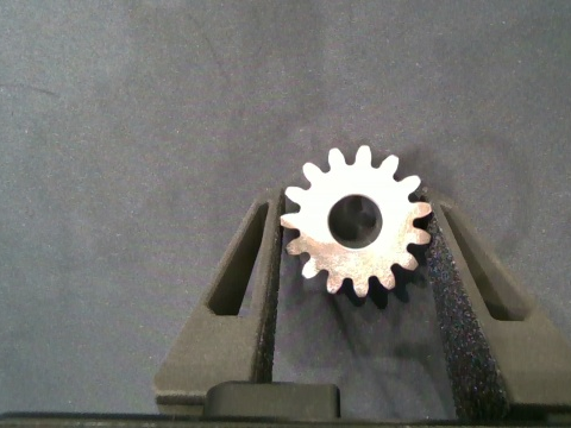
what is distance of the dark mat at (117, 143) to the camera
Measure in inches. Number only.
5.5

How far away from the viewer does the spot at (5, 370) sit? Measure in inches. Number only.
6.0

I need to know which of the spot at (133, 33) and the spot at (258, 232) is farther from the camera.
spot at (133, 33)

Is it the spot at (361, 163) or the spot at (0, 365) that's farther from the camera?
spot at (0, 365)

distance the spot at (136, 282) and the dark mat at (117, 143)
Measure in inches. Number only.
2.0

What's the depth to the spot at (136, 282)? Measure in inches. Number only.
5.6

